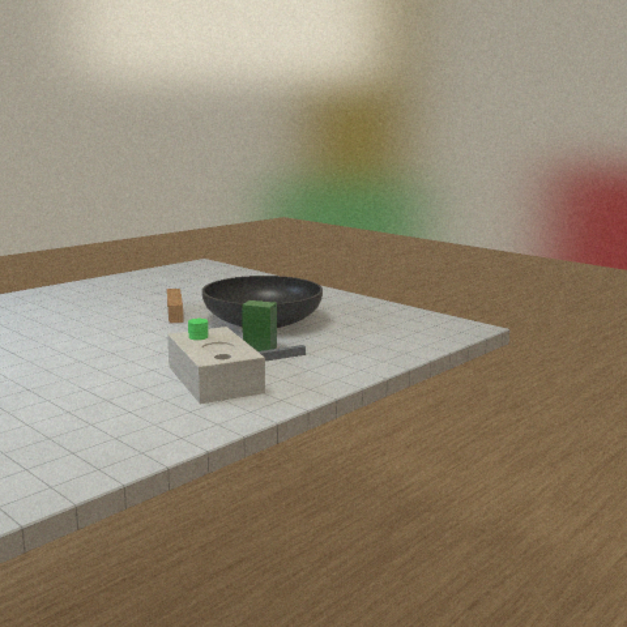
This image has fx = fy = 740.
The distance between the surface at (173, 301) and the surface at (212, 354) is 15.0 in.
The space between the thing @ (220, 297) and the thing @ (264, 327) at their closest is 0.9 in.
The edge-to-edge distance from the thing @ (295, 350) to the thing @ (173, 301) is 9.9 in.
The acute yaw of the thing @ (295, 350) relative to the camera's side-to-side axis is 27°.
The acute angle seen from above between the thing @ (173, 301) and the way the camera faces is 12°.
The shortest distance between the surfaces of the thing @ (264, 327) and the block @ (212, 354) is 1.9 in.
